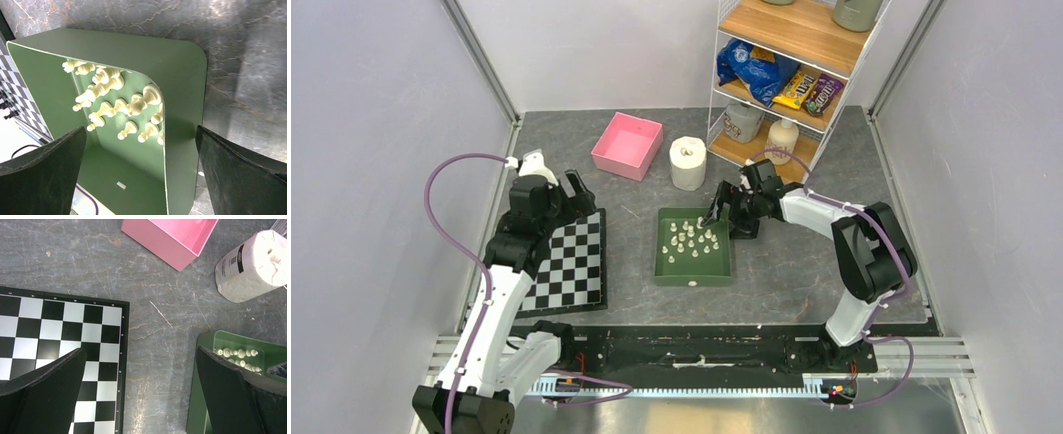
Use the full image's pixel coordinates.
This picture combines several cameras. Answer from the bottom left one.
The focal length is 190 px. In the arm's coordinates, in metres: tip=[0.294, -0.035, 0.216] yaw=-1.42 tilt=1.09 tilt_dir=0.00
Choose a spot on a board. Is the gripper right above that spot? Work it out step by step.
Board: at (53, 331)
Going straight down, the gripper lands at: (109, 357)
Error right in the image ~ -0.092 m
Error up in the image ~ 0.041 m
Image right, in the arm's axes = (cos(yaw), sin(yaw)) = (cos(-1.42), sin(-1.42)) = (0.150, -0.989)
Image up, in the arm's axes = (-sin(yaw), cos(yaw)) = (0.989, 0.150)
Move = error right * image right + error up * image up = -0.092 * (0.150, -0.989) + 0.041 * (0.989, 0.150) = (0.027, 0.097) m
Goal = tip + move = (0.294, -0.035) + (0.027, 0.097) = (0.321, 0.062) m
Distance to move = sqrt(0.027**2 + 0.097**2) = 0.101 m
Lined up (within 0.02 m)? 0.101 >= 0.02, so no
